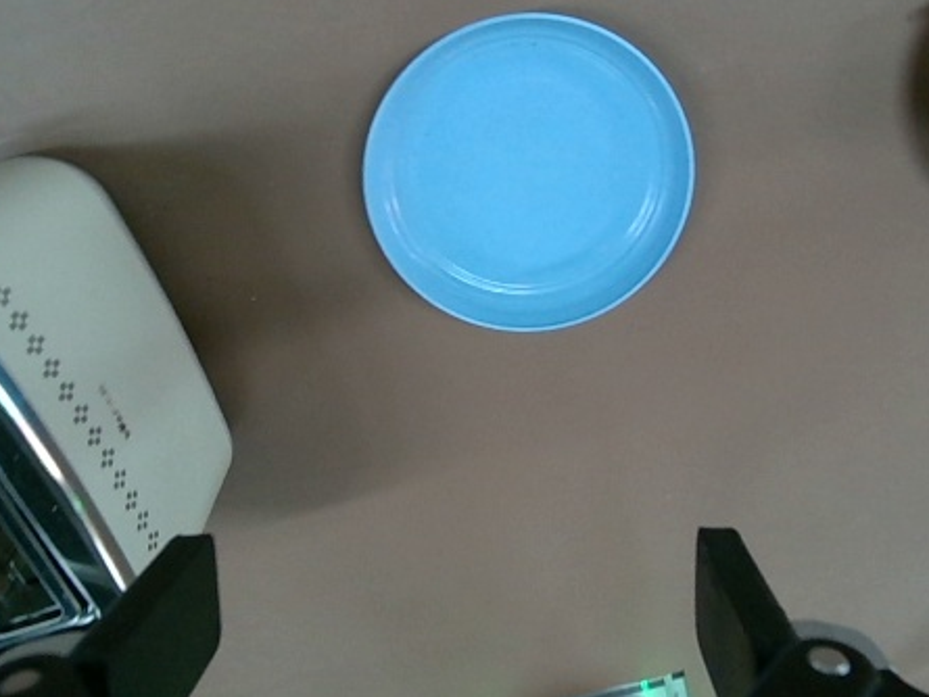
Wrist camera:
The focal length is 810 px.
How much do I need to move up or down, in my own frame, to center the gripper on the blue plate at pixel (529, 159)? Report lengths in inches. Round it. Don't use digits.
up by three inches
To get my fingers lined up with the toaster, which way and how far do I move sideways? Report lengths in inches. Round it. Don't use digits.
left by eight inches
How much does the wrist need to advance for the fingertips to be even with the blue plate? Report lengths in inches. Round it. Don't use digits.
thirteen inches
